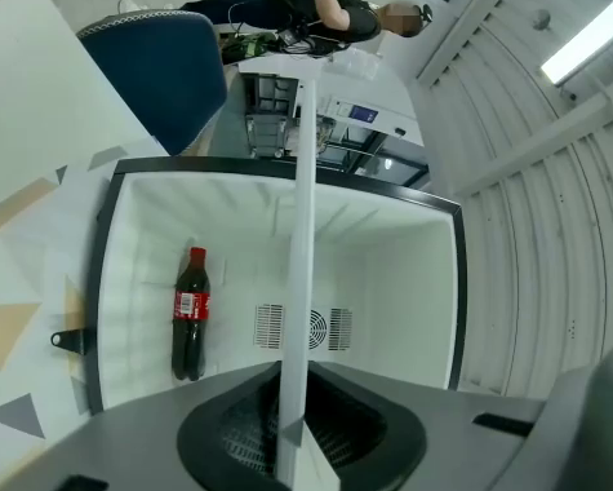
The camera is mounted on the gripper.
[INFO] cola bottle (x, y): <189, 315>
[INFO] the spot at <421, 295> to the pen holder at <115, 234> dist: pen holder not found
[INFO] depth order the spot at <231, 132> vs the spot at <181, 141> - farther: the spot at <231, 132>
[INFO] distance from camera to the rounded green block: rounded green block not visible
